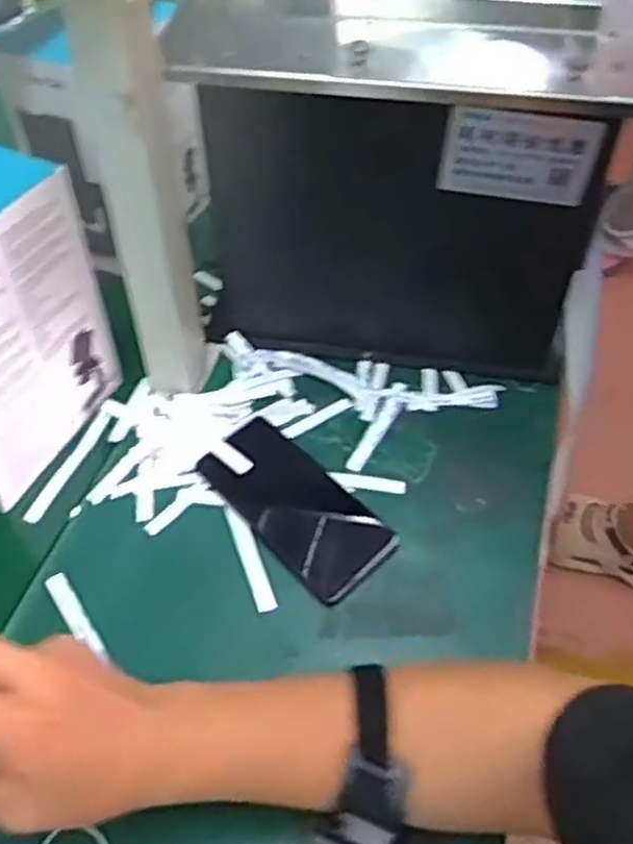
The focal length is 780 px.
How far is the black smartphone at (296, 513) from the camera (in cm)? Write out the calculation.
Edge pixels: (228, 435), (366, 579)
Real size parallel to the image plane ≈ 15.3 cm
Apparent size = √((366 − 228)² + (579 − 435)²) = 199 px
Distance = focal length × real size / apparent size = 780 × 15.3 / 199 = 60.0 cm
